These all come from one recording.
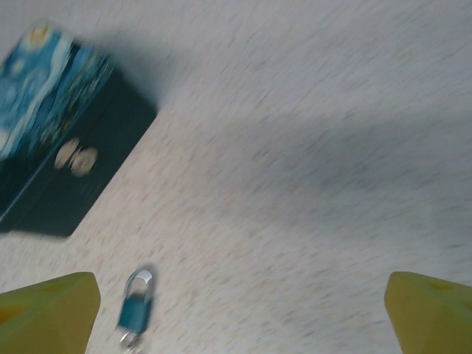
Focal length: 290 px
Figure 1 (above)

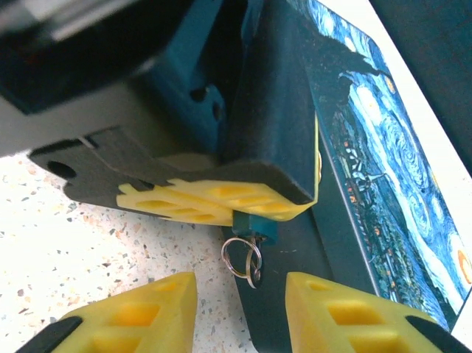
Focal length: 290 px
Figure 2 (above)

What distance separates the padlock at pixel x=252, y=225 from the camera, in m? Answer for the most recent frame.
0.092 m

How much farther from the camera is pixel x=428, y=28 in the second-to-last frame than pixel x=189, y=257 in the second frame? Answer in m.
0.098 m

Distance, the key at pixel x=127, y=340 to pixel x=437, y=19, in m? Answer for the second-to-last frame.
0.385 m

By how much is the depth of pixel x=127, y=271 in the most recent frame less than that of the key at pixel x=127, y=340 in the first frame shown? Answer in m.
0.104 m

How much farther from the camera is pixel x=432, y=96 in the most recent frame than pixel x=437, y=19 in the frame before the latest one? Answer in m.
0.230 m

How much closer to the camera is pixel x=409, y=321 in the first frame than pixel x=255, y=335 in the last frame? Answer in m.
0.070 m

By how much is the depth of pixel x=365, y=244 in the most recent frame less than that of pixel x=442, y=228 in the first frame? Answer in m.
0.099 m

